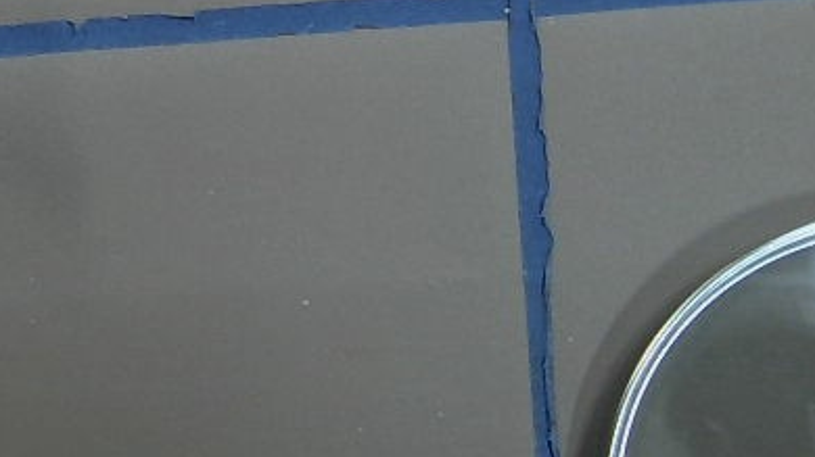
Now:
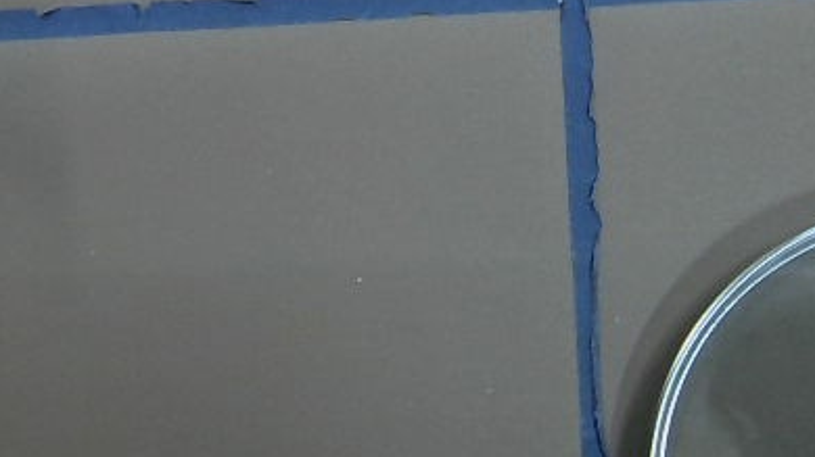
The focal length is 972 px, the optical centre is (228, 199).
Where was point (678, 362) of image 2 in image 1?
[633, 380]
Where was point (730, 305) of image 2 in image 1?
[686, 322]
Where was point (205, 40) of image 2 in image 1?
[143, 57]
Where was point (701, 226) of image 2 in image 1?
[655, 241]
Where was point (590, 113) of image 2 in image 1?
[540, 126]
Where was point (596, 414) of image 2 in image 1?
[551, 436]
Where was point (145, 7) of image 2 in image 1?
[80, 25]
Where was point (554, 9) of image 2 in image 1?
[502, 19]
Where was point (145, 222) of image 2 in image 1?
[84, 245]
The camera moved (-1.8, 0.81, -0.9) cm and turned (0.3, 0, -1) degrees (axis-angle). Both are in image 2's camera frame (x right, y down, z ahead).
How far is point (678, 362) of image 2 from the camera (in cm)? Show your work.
In image 1: (633, 380)
Lens distortion: small
With the camera's turn undone = (633, 380) rotated by (-0.3, 0, 1) degrees = (630, 392)
Shift in x = 630 - 678 = -48 px
Pixels from centre = 630 - 228 = 402 px
Depth = (focal length * move right - pixels from centre * move ahead) / shift = (972 * (-1.8) - 402 * (-0.9)) / (-48) = (-1749.6 - (-361.8)) / (-48) = -1387.8 / (-48) = 28.9 cm
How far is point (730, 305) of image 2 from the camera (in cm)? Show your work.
In image 1: (686, 322)
Lens distortion: small
With the camera's turn undone = (686, 322) rotated by (-0.3, 0, 1) degrees = (684, 335)
Shift in x = 684 - 730 = -46 px
Pixels from centre = 684 - 228 = 456 px
Depth = (focal length * move right - pixels from centre * move ahead) / shift = (972 * (-1.8) - 456 * (-0.9)) / (-46) = (-1749.6 - (-410.4)) / (-46) = -1339.2 / (-46) = 29.1 cm
